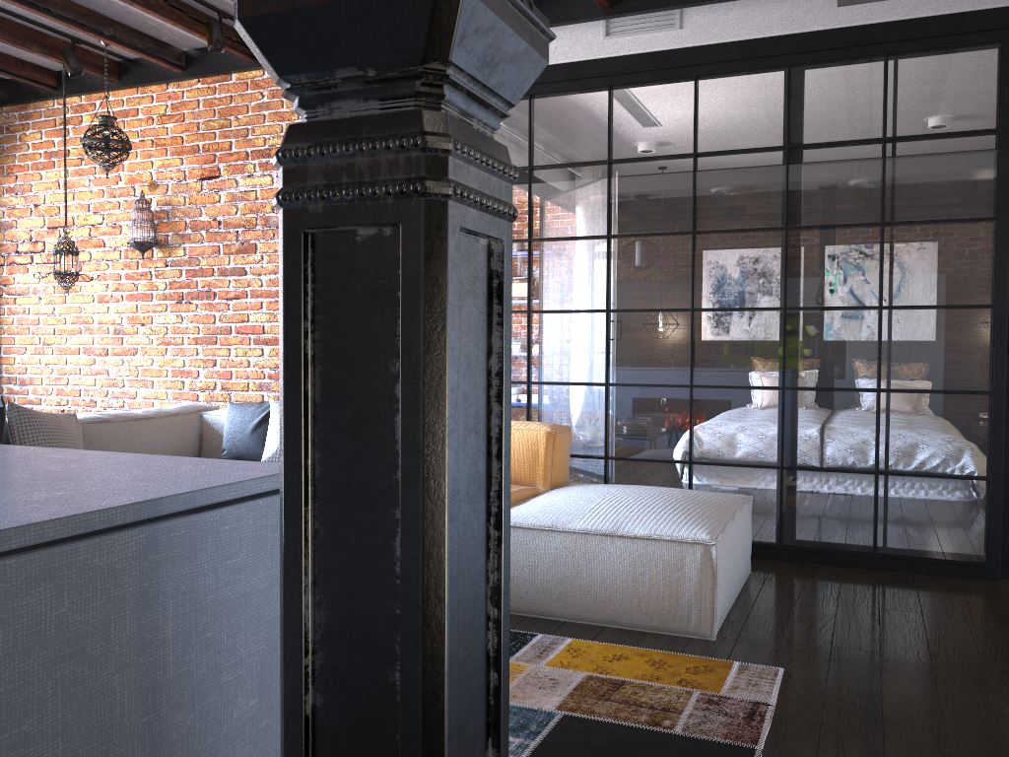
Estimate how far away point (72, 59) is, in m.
4.86
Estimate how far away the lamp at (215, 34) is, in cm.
451.2
